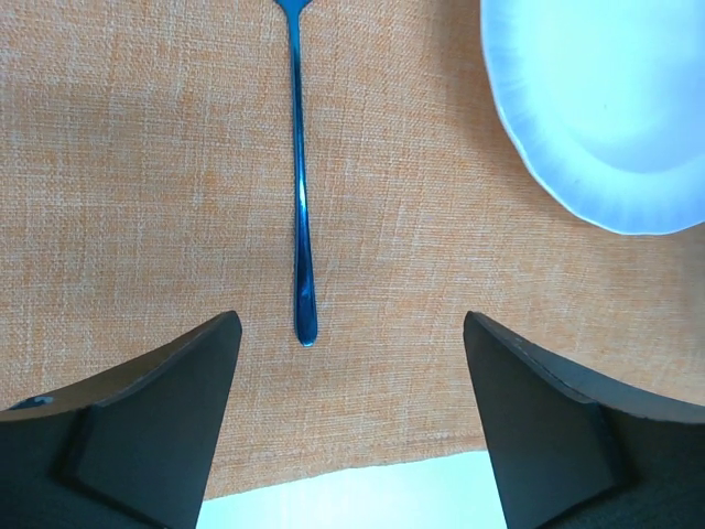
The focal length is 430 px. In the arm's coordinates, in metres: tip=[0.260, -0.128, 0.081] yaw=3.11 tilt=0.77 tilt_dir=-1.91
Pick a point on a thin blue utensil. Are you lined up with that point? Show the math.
Thin blue utensil: at (304, 292)
Where the gripper would land if it went straight down: (314, 284)
Gap right in the image ≈ -0.005 m
Gap up in the image ≈ -0.004 m
Image right, in the arm's axes = (cos(yaw), sin(yaw)) = (cos(3.11), sin(3.11)) = (-1.000, 0.032)
Image up, in the arm's axes = (-sin(yaw), cos(yaw)) = (-0.032, -1.000)
Move = gap right × image right + gap up × image up = -0.005 × (-1.000, 0.032) + (-0.004) × (-0.032, -1.000) = (0.005, 0.004) m
New position = tip + move = (0.260, -0.128) + (0.005, 0.004) = (0.265, -0.124) m
Length of the move = √(0.005² + 0.004²) = 0.006 m
Lined up (within 0.02 m)? 0.006 < 0.02, so yes
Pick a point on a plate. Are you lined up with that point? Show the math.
Plate: at (598, 79)
Where the gripper would land if it went straight down: (314, 284)
Gap right in the image ≈ 0.156 m
Gap up in the image ≈ 0.106 m
Image right, in the arm's axes = (cos(yaw), sin(yaw)) = (cos(3.11), sin(3.11)) = (-1.000, 0.032)
Image up, in the arm's axes = (-sin(yaw), cos(yaw)) = (-0.032, -1.000)
Move = gap right × image right + gap up × image up = 0.156 × (-1.000, 0.032) + 0.106 × (-0.032, -1.000) = (-0.159, -0.101) m
New position = tip + move = (0.260, -0.128) + (-0.159, -0.101) = (0.101, -0.229) m
Length of the move = √((-0.159)² + (-0.101)²) = 0.188 m
Lined up (within 0.02 m)? 0.188 ≥ 0.02, so no
